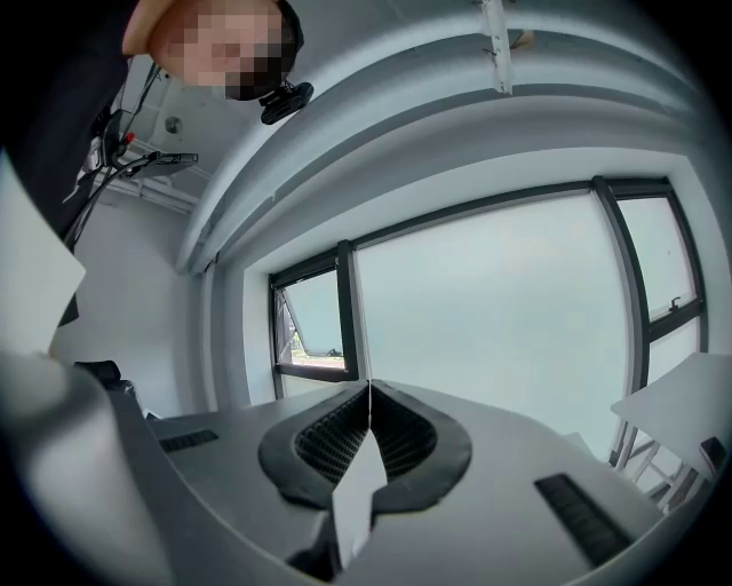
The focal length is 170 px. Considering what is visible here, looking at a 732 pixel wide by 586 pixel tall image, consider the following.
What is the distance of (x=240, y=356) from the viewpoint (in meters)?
1.214

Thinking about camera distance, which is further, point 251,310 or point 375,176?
point 251,310

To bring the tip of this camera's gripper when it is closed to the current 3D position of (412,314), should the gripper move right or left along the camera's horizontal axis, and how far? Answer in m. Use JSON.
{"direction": "right", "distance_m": 0.243}

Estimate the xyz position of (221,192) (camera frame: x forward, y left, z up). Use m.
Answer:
(0.700, 0.814, 0.554)

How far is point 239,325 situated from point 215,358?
2.344ft

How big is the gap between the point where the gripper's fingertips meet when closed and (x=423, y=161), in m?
0.827

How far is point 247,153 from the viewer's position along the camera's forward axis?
0.541 metres

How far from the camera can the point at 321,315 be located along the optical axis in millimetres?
1385

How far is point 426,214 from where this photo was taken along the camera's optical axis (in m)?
0.871

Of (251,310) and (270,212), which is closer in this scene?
(270,212)

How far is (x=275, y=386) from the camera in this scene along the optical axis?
133.1 centimetres

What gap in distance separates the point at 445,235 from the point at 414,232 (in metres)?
0.178

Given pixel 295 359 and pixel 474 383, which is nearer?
pixel 474 383

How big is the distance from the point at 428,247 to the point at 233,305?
166.6cm

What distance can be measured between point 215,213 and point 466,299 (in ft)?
5.953

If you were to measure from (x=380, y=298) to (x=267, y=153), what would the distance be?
98.3cm

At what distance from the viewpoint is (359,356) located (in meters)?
0.981

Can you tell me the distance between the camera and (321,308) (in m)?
1.368

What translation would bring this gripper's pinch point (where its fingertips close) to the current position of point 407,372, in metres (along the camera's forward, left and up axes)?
(0.802, -0.222, -0.390)

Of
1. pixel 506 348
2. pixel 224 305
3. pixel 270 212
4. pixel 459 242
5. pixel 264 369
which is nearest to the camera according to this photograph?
pixel 506 348

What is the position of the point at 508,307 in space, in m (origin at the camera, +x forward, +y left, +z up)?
(0.703, -0.670, -0.067)

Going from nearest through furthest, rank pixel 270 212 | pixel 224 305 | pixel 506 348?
pixel 506 348, pixel 270 212, pixel 224 305

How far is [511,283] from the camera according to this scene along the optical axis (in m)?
0.703

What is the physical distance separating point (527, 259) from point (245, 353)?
1.962 meters

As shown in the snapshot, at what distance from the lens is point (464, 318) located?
799mm

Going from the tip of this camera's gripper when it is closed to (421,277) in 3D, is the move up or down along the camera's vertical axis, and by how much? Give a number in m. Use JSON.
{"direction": "up", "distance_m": 0.140}

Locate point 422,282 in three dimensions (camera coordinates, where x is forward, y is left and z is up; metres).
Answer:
(0.919, -0.291, 0.062)
